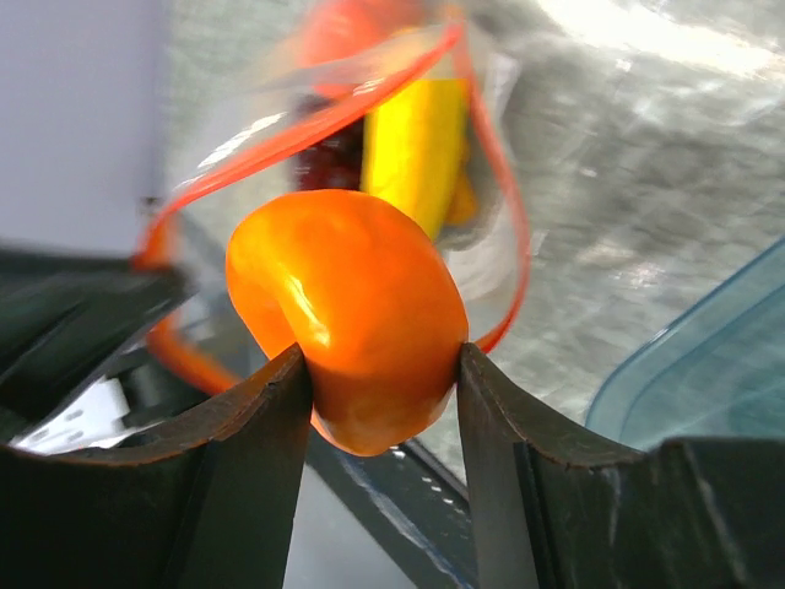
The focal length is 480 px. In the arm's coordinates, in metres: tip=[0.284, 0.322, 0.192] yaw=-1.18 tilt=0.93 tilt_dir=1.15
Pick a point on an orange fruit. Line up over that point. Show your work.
Orange fruit: pixel (334, 273)
Spot straight below the gripper: (606, 267)
Offset right in the image ≈ 0.007 m (measured parallel to the ground, though from here the point appears left of the landing spot)
Offset up in the image ≈ 0.031 m
Image right, in the arm's axes = (cos(yaw), sin(yaw)) = (cos(-1.18), sin(-1.18)) = (0.381, -0.925)
Image up, in the arm's axes = (-sin(yaw), cos(yaw)) = (0.925, 0.381)
Move = offset right × image right + offset up × image up = 0.007 × (0.381, -0.925) + 0.031 × (0.925, 0.381) = (0.031, 0.005) m
Target = tip + move = (0.284, 0.322) + (0.031, 0.005) = (0.315, 0.327) m
Length of the move = √(0.031² + 0.005²) = 0.031 m
Lined up before moving (within 0.02 m)? 0.031 ≥ 0.02, so no
